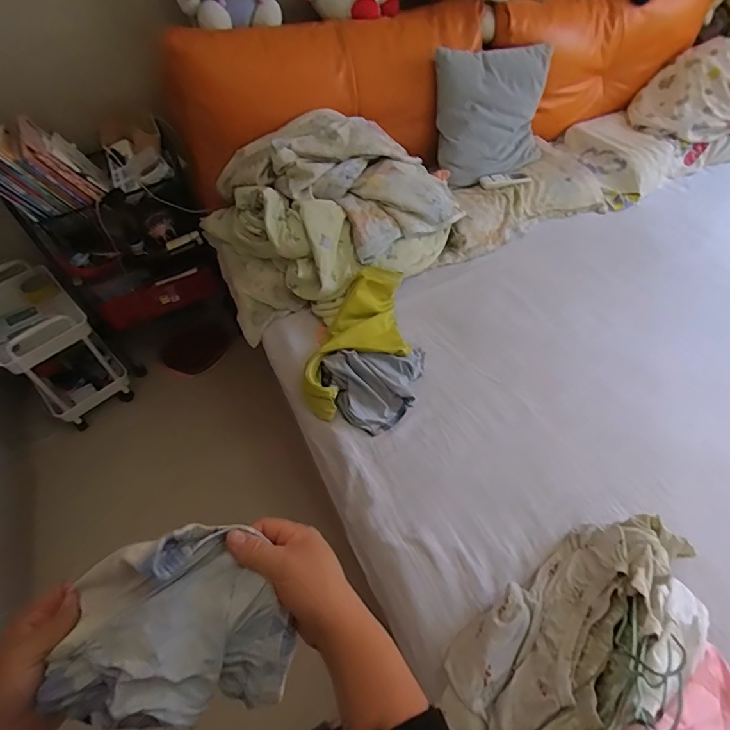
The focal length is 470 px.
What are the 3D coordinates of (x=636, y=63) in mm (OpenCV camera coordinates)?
(907, -1007, 1549)

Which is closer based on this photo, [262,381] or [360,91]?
[360,91]

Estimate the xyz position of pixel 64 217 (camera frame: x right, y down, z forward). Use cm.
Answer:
(-79.7, -39.2, 124.4)

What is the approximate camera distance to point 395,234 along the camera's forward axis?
1187 millimetres

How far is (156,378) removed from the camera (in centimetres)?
181.3

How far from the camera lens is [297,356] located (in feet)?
3.864

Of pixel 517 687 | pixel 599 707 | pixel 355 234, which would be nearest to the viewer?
pixel 599 707

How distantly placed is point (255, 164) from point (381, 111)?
424 mm

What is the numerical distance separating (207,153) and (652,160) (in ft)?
4.542

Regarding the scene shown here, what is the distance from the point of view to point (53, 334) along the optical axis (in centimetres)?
145.1

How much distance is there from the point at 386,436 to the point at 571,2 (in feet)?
4.549

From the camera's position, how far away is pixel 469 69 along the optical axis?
4.044 feet

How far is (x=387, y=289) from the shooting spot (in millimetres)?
1195

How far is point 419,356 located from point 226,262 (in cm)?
66.0

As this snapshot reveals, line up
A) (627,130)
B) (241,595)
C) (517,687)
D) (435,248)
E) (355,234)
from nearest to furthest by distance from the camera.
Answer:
(241,595) → (517,687) → (355,234) → (435,248) → (627,130)

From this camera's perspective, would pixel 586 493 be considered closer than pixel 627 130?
Yes

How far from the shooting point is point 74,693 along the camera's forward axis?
0.363 metres

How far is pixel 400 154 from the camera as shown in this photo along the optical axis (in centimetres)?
124.5

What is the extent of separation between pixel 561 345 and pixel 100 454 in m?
1.692

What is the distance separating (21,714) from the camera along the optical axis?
0.366m

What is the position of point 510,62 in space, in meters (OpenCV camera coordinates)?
(0.405, -0.841, 1.290)

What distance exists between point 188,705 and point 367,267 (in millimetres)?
961

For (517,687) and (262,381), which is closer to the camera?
(517,687)
